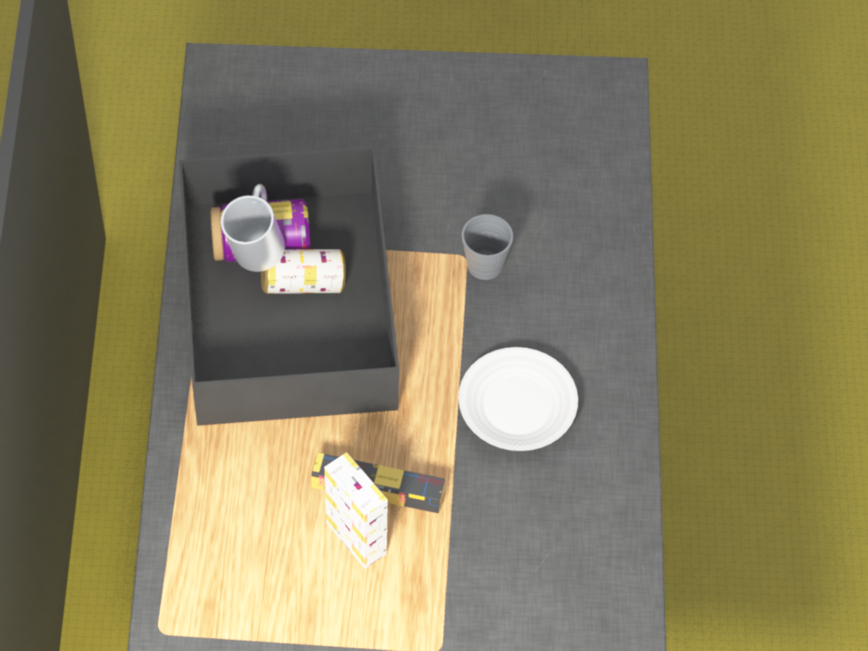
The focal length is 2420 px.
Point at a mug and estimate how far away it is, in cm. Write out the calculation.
Position in the image: (253, 231)
Opposite edges: (239, 197), (266, 269)
Size in pixels = sqrt((266 - 239)^2 + (269 - 197)^2) = 77 px
Real size ≈ 11.7 cm
Distance = focal length * real size / size in pixels = 2420 * 11.7 / 77 = 367.7 cm
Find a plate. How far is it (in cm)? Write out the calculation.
Position in the image: (518, 398)
Opposite edges: (458, 398), (577, 398)
Size in pixels = 577 - 458 = 119 px
Real size ≈ 17.7 cm
Distance = focal length * real size / size in pixels = 2420 * 17.7 / 119 = 359.9 cm
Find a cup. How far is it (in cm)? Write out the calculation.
Position in the image: (486, 245)
Opposite edges: (473, 276), (493, 215)
Size in pixels = sqrt((493 - 473)^2 + (276 - 215)^2) = 64 px
Real size ≈ 9.8 cm
Distance = focal length * real size / size in pixels = 2420 * 9.8 / 64 = 370.6 cm
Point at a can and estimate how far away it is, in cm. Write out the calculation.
Position in the image: (306, 273)
Opposite edges: (261, 271), (345, 271)
Size in pixels = 345 - 261 = 84 px
Real size ≈ 12.7 cm
Distance = focal length * real size / size in pixels = 2420 * 12.7 / 84 = 365.9 cm
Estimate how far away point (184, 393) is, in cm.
361.6
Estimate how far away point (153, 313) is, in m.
4.401
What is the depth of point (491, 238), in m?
3.736
